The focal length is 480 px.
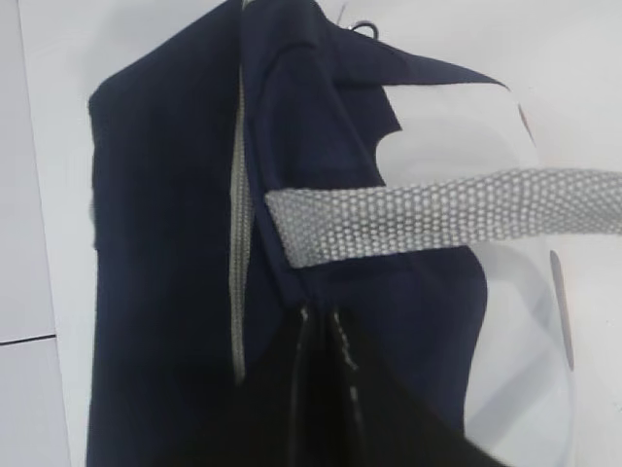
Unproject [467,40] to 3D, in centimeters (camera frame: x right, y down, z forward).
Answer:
(7.2, -8.4, 22.5)

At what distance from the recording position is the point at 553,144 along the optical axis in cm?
20.2

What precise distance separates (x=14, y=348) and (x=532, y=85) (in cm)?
43.2

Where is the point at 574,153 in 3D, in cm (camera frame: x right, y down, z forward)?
(10.7, -2.7, 19.8)

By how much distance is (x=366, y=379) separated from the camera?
0.275ft

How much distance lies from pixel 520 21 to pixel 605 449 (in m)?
0.18

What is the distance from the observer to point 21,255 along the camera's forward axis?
1.364 feet

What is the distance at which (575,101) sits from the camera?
19.9 cm

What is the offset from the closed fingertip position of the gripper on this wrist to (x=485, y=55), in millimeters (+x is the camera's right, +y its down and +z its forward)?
(76, -108, 101)

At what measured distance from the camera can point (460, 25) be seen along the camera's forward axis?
22.8 cm

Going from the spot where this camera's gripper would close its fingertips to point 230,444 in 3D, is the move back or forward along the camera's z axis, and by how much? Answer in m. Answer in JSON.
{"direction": "back", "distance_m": 0.054}

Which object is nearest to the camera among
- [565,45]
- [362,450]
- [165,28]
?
[362,450]

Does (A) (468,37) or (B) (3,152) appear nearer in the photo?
(A) (468,37)

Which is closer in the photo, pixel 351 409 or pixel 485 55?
pixel 351 409

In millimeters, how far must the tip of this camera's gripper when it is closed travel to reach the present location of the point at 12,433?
394

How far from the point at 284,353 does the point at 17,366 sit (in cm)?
40.3

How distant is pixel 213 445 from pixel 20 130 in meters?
0.47

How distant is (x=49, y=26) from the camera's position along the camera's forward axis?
0.44 m

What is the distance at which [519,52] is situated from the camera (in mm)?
213

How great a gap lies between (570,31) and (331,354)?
7.24 inches

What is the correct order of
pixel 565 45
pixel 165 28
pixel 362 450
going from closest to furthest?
1. pixel 362 450
2. pixel 565 45
3. pixel 165 28

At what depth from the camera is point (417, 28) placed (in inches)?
9.43

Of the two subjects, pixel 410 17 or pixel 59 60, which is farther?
pixel 59 60

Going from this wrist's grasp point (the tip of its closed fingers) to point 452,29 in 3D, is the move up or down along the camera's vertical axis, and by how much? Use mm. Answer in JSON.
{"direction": "up", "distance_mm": 123}

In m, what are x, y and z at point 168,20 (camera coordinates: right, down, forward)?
(-0.107, -0.145, 0.351)

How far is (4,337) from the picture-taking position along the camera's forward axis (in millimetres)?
405

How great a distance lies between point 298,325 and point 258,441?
0.130ft
